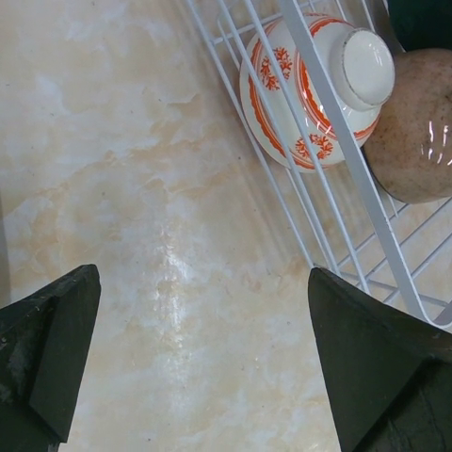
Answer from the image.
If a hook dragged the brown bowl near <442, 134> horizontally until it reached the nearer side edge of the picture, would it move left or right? Right.
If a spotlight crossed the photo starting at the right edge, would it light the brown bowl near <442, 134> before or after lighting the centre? Before.
